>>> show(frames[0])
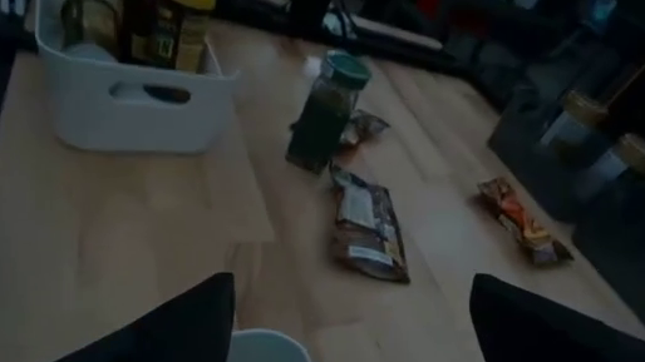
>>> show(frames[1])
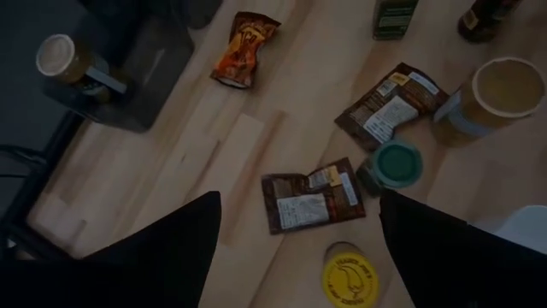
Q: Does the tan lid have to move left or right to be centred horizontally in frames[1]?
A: Right
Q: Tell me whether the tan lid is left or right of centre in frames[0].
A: Right
